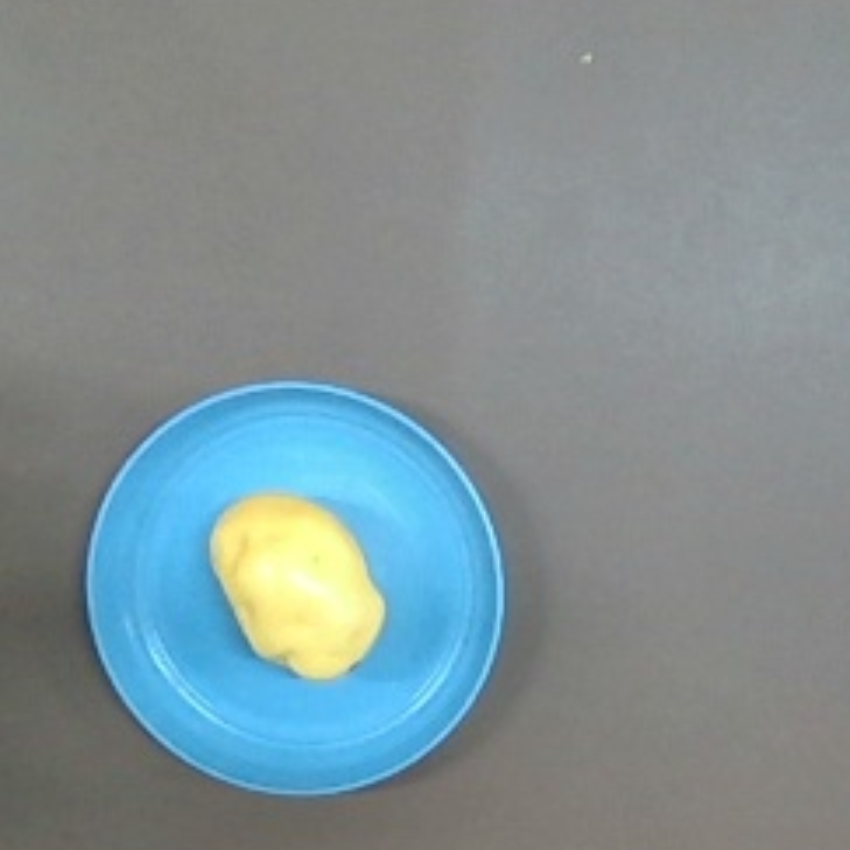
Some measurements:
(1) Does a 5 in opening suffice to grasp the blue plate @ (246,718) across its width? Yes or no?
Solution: No.
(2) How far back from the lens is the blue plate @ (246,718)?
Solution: 66.6 cm.
